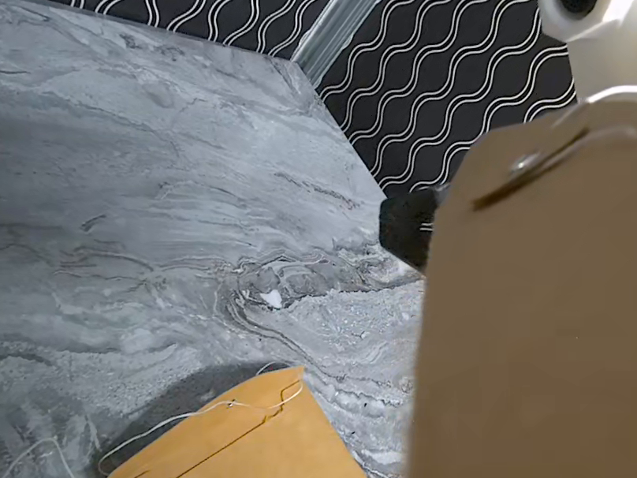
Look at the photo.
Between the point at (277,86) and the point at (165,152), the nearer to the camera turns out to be the point at (165,152).
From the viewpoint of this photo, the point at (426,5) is 74.2 centimeters away.
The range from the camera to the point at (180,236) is 47.3 centimeters.
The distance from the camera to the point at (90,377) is 35.8 centimeters.
